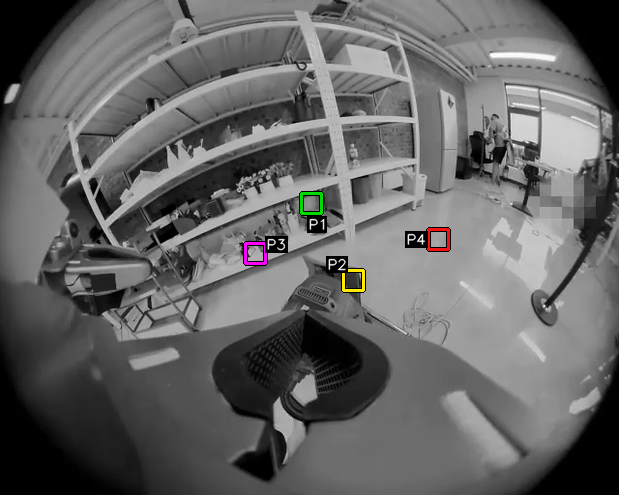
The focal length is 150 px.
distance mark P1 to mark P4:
1362 millimetres
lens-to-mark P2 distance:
548 millimetres
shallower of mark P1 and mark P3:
mark P3
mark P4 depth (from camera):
1038 millimetres
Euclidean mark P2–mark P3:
904 millimetres
